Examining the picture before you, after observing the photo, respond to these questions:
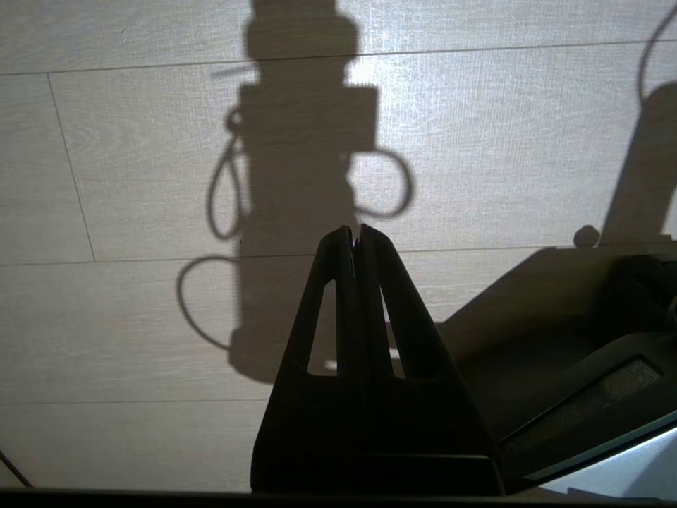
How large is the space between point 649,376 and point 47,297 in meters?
0.573

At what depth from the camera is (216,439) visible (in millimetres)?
602

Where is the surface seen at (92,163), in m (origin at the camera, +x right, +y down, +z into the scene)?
(-0.248, -0.092, 0.452)

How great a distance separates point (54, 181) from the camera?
0.458m

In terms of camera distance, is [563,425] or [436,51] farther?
[436,51]

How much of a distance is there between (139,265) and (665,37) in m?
0.550

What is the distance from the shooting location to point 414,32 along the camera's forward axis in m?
0.416

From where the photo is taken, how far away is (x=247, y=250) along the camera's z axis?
0.491 meters

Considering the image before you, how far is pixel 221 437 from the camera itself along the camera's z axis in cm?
60.2

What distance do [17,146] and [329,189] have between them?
315mm

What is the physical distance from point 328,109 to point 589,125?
0.249 metres

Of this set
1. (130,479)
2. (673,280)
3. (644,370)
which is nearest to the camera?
(644,370)

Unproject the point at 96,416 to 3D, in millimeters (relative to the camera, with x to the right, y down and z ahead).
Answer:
(-318, 214, 586)

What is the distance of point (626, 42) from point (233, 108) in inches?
14.15

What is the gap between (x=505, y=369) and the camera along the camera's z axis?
1.556 feet

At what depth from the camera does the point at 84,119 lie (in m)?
0.435

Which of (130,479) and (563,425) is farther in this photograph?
(130,479)

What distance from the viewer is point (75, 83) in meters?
0.423

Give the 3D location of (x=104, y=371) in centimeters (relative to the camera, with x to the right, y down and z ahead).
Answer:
(-29.0, 14.5, 55.3)

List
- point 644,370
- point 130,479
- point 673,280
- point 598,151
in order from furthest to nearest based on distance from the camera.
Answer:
point 130,479
point 598,151
point 673,280
point 644,370

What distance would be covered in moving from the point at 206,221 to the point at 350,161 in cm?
16.1

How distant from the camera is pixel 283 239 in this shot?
487 mm

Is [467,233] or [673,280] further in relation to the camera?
[467,233]
